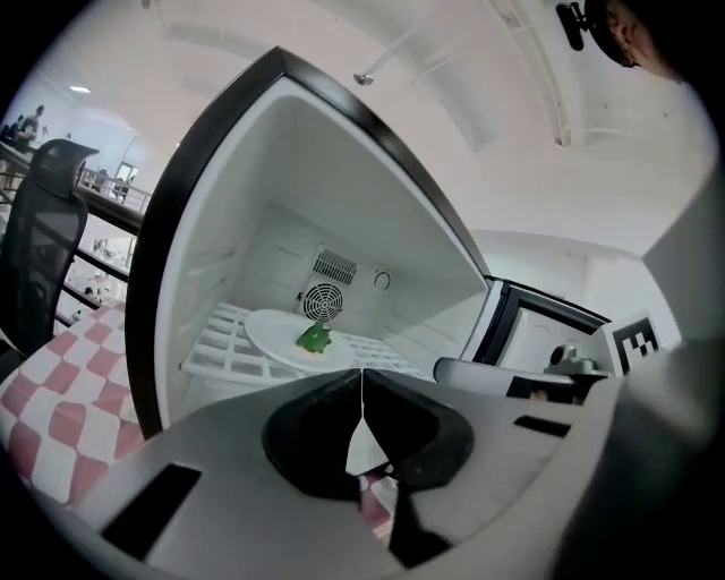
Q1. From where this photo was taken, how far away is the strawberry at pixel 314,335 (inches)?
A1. 7.9 inches

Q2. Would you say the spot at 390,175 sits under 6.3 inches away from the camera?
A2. Yes

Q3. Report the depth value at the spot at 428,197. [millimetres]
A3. 128 millimetres

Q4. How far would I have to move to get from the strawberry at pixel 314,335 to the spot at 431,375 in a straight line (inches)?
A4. 9.2 inches

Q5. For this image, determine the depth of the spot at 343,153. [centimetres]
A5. 10.0 centimetres

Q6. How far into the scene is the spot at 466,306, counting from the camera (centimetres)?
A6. 28.2 centimetres

